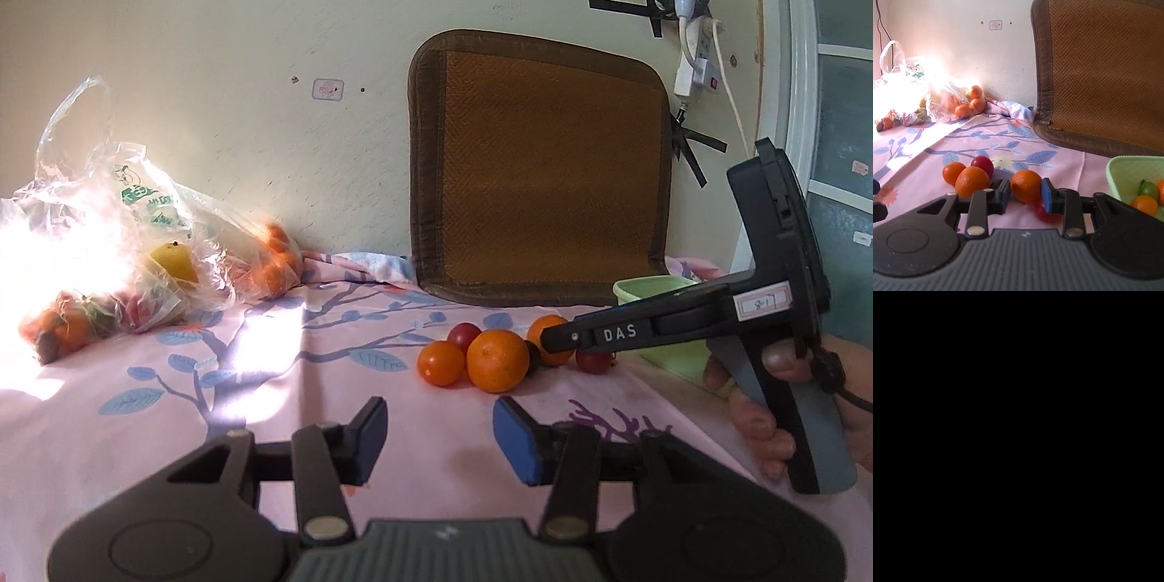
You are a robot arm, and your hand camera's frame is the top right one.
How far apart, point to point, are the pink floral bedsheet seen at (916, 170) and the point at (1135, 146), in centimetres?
36.9 centimetres
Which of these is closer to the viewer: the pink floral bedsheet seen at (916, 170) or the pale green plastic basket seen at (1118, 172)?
the pale green plastic basket
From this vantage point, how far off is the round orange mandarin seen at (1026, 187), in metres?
0.157 metres
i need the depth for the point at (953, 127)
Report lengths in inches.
12.7 inches
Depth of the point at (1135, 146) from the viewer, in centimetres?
25.4 centimetres
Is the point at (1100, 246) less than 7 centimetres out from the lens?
yes
